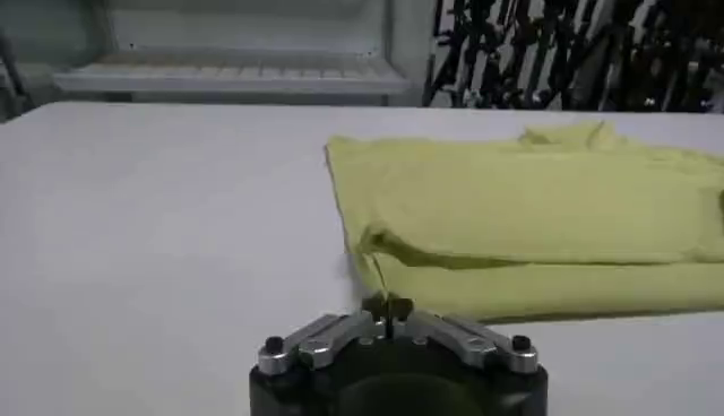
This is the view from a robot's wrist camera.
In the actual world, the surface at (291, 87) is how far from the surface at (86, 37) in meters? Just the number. 0.679
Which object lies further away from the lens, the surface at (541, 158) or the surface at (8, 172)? surface at (541, 158)
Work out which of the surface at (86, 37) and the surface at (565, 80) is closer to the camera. surface at (86, 37)
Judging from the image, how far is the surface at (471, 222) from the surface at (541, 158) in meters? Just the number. 0.196
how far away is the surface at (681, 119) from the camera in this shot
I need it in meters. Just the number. 0.687
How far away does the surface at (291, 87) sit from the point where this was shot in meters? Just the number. 1.010
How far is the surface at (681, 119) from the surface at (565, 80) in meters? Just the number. 0.799
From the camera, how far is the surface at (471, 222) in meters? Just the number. 0.331
